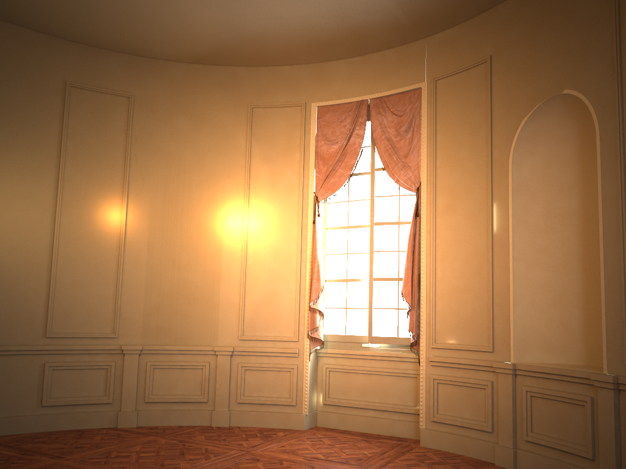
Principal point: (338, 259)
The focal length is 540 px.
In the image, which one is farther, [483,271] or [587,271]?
[483,271]

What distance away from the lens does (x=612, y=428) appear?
3747 mm

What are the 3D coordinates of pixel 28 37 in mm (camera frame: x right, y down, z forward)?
(-3327, -2388, 5826)

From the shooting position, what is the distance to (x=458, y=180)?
5.37 meters

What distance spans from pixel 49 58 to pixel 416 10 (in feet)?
13.1

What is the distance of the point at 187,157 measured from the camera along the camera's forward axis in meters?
6.42

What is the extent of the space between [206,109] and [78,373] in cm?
333

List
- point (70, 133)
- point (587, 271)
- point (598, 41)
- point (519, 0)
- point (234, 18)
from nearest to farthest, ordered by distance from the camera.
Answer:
point (598, 41) < point (587, 271) < point (519, 0) < point (234, 18) < point (70, 133)

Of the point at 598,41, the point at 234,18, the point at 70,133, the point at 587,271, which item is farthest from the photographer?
the point at 70,133

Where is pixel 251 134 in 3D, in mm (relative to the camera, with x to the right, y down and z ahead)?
(-1037, -1505, 6498)

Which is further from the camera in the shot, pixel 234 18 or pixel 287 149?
pixel 287 149

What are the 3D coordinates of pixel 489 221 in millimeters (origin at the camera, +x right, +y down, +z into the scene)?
(1409, -349, 5029)

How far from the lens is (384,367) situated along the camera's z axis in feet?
19.5

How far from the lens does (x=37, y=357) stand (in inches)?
223

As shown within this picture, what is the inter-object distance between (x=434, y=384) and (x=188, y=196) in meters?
3.50

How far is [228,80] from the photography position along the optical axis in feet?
21.6

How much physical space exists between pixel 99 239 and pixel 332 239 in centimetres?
262

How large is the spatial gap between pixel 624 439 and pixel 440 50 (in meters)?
4.05

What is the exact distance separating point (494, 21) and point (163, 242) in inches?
167

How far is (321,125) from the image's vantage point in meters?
6.33

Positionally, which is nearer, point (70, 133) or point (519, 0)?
point (519, 0)

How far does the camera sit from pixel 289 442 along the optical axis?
539 centimetres

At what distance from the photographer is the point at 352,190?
250 inches
